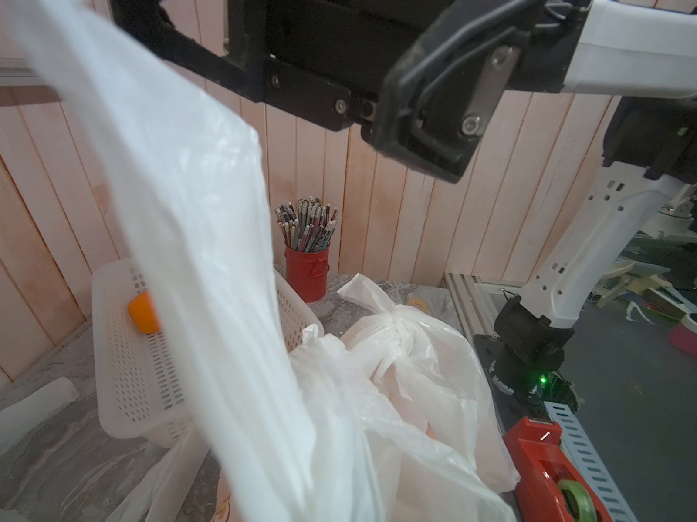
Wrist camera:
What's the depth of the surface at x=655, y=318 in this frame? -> Approximately 67.7 cm.
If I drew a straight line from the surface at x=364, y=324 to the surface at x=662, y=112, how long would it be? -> About 35.9 cm apart.
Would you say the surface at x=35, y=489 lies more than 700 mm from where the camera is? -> no
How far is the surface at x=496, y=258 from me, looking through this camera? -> It's about 73.4 cm away.
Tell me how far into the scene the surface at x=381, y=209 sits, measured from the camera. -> That's 70.0 cm.
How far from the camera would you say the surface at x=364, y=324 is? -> Depth: 34.2 cm.
